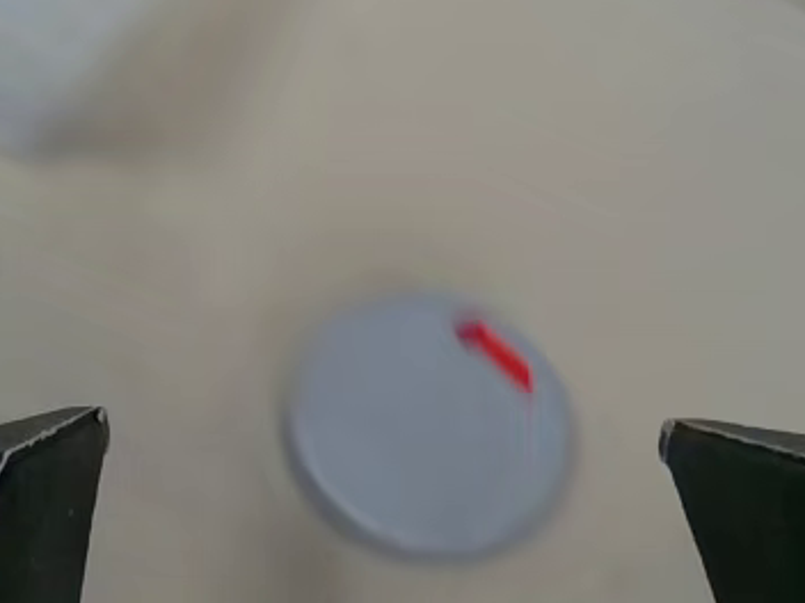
For a two-finger grasp, how wide is the lid (cm)? A rough figure will do. Digits only.
Answer:
6
the depth at the lid (cm)? A rough figure will do. Digits only.
Answer:
18
